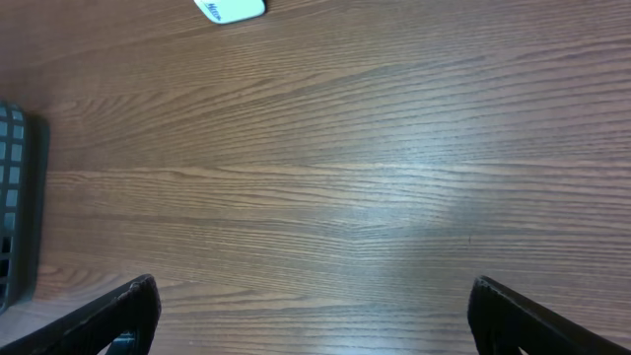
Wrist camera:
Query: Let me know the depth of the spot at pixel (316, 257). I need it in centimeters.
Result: Estimated at 39.8 centimeters.
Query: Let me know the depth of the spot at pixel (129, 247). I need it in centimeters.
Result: Estimated at 48.8 centimeters.
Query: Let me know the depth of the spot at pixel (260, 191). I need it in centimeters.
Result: Estimated at 42.9 centimeters.
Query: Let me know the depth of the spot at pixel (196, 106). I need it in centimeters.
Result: Estimated at 47.3 centimeters.
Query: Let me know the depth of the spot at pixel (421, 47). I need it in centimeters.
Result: Estimated at 38.2 centimeters.
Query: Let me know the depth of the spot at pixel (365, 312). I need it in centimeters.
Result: Estimated at 37.5 centimeters.
